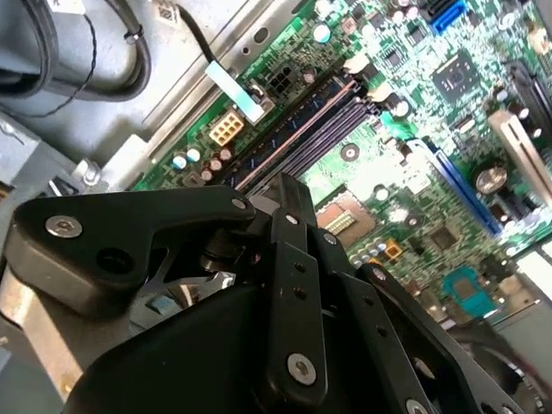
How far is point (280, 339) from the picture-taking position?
6.6cm

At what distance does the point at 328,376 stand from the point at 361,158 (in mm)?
175

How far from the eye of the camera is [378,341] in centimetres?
7.7

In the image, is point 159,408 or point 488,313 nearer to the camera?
point 159,408

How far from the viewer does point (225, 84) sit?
18.3 centimetres

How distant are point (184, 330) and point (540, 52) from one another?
23.5 centimetres

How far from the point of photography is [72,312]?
6.5cm

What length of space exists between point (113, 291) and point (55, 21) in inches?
7.47

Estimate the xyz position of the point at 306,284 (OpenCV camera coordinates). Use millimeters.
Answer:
(7, 19, 85)

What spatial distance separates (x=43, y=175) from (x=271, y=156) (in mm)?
128

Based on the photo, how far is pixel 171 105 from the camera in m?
0.216

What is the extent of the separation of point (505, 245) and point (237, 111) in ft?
0.747

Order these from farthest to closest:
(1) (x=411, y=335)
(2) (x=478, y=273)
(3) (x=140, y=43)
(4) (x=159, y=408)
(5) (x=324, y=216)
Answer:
(2) (x=478, y=273) > (5) (x=324, y=216) > (3) (x=140, y=43) > (1) (x=411, y=335) > (4) (x=159, y=408)

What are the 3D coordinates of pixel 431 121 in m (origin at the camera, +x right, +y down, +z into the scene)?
(0.095, -0.052, 0.218)

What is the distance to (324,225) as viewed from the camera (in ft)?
0.822

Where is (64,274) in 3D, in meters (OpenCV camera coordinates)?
(-0.037, 0.012, 0.062)

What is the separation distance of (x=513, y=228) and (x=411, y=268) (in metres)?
0.079

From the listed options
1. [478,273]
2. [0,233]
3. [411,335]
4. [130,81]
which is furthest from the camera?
[478,273]

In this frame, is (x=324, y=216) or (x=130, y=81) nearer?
(x=130, y=81)

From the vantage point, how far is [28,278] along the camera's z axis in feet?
0.210

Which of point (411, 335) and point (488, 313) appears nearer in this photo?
point (411, 335)

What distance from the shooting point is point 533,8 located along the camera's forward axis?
18.7 cm

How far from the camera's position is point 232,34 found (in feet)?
0.648
